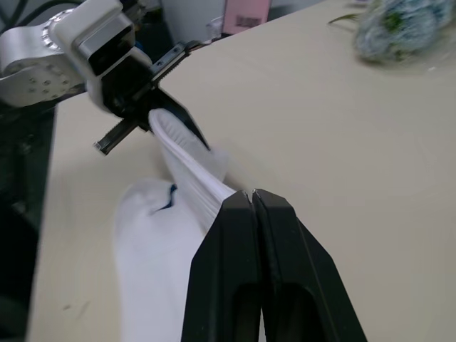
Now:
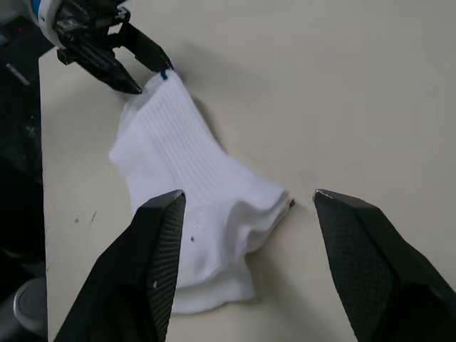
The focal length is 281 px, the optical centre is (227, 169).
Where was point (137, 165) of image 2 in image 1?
[136, 261]
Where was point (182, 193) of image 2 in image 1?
on the gripper
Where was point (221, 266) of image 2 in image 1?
out of view
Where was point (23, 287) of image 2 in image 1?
out of view
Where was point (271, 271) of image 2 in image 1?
out of view
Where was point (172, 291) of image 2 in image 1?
on the gripper
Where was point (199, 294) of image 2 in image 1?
out of view
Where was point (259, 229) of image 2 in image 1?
out of view
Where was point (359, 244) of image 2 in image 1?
on the gripper
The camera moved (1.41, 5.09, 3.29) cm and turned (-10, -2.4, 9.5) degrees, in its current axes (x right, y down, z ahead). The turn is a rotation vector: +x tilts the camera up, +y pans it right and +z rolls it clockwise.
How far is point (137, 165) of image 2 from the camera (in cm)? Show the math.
In image 1: (136, 261)
Lens distortion: small
Corrected for the turn = (136, 261) rotated by (10, 2.4, -9.5) degrees = (164, 220)
Shift in y = 220 − 165 = 55 px
Pixels from centre = 220 − 169 = 51 px
Depth = (focal length × move down − pixels from centre × move ahead) ÷ shift = (281 × 5.09 − 51 × 3.29) ÷ 55 = (1430.29 − 167.79) ÷ 55 = 1262.5 ÷ 55 = 23.0 cm
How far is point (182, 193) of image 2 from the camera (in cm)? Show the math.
In image 1: it moves with the camera, so can't triangulate
Estimated depth ≈ 11.0 cm
